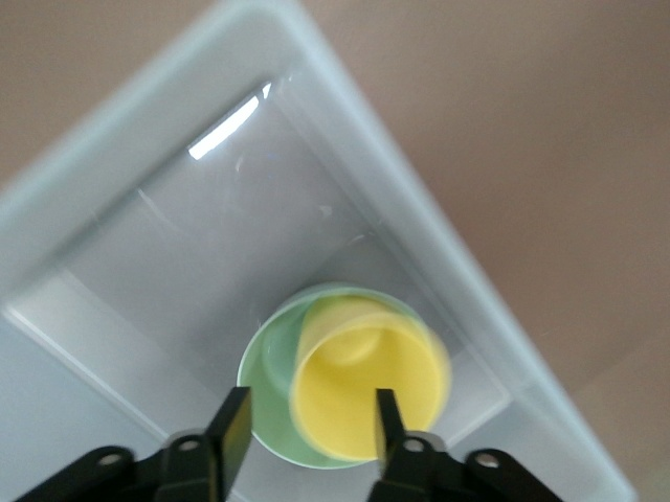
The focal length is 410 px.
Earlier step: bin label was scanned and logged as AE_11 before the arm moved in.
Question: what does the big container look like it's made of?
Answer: It looks like translucent plastic.

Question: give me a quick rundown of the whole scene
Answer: Two black gripper fingers reach in from the bottom edge over a yellow cup that sits partly inside a pale green one. Both are in a translucent, whitish rectangular bin with a bright light reflection on its inside. The bin sits on a plain brown surface.

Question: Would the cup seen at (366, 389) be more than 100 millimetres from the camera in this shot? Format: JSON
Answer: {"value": true}

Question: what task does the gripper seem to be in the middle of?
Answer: Nesting or unstacking cups

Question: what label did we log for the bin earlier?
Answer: The bin label was logged as AE_11.

